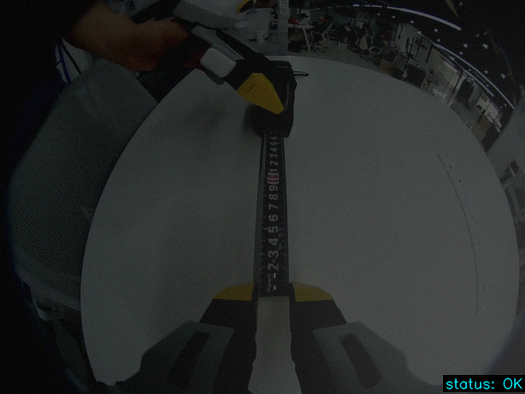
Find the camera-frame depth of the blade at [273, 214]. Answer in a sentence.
The picture puts the blade at [273, 214] at a depth of 140 mm.

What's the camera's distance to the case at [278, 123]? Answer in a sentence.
The range from the camera to the case at [278, 123] is 187 mm.

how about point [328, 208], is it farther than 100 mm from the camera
yes

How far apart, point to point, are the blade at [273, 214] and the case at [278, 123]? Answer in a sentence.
The distance of the blade at [273, 214] from the case at [278, 123] is about 111 mm.

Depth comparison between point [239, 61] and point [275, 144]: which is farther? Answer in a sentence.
Of point [239, 61] and point [275, 144], the one with the larger depth is point [275, 144].

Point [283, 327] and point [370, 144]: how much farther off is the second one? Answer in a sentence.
The front-to-back separation from point [283, 327] back to point [370, 144] is 95 mm.

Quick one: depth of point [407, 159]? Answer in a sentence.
From where the picture was taken, point [407, 159] is about 193 mm away.

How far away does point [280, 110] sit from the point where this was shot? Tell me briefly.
The camera is separated from point [280, 110] by 155 mm.

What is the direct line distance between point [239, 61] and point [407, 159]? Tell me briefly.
The distance of point [239, 61] from point [407, 159] is about 253 mm.

